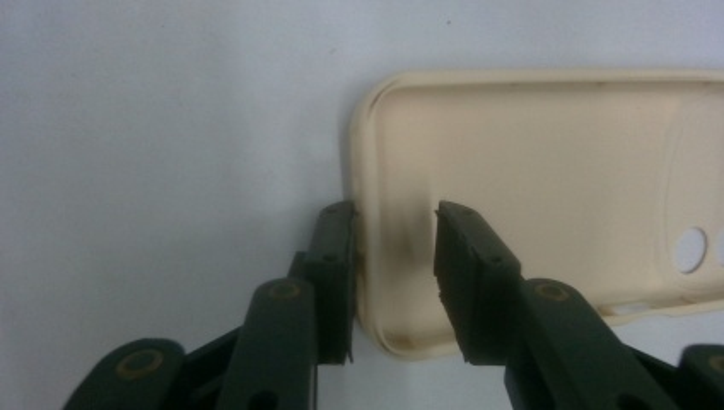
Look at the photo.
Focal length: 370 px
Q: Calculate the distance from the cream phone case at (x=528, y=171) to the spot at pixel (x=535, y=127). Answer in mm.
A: 15mm.
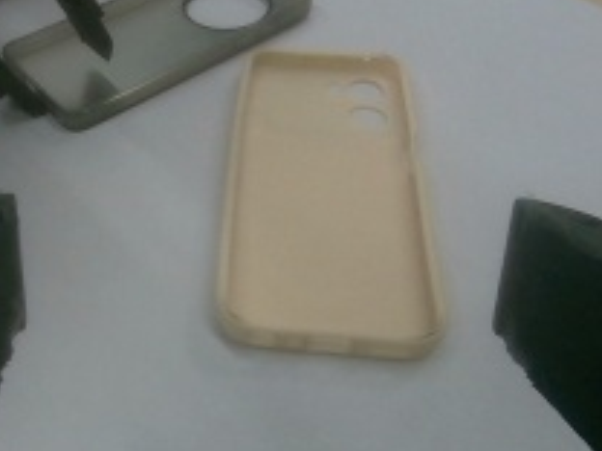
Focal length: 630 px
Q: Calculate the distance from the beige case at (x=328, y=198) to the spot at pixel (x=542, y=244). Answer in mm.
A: 180mm.
